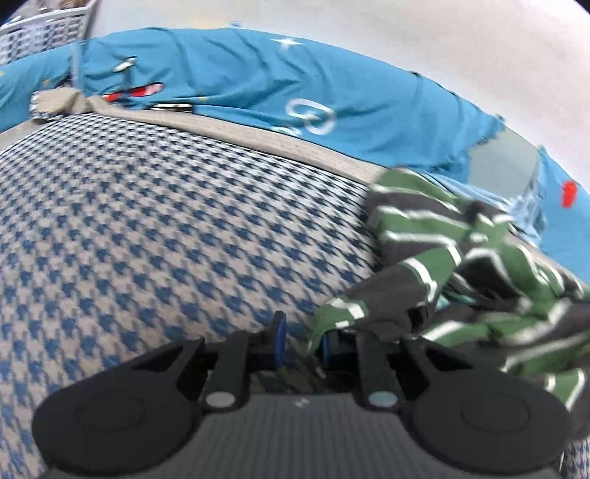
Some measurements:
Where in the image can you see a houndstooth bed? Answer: x=147, y=221
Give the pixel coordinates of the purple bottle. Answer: can't see any purple bottle
